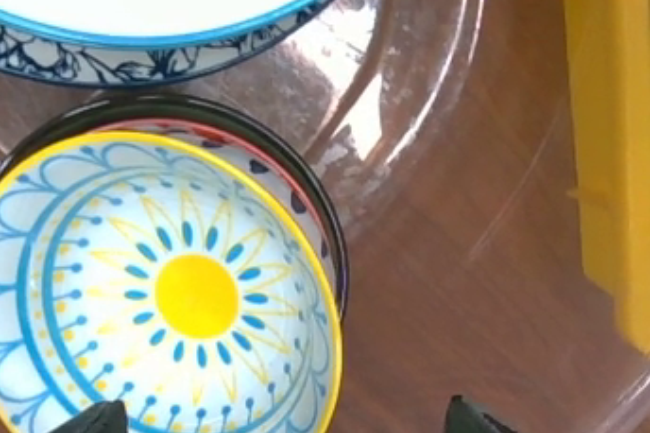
Query: Should a rope on the yellow tray at (616,104) be pulled leftwards to centre it in the frame? Format: JSON
Result: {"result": "yes"}
Query: Would the horizontal pixel coordinate of the centre be smaller than that of the yellow tray at (616,104)? Format: JSON
Result: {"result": "yes"}
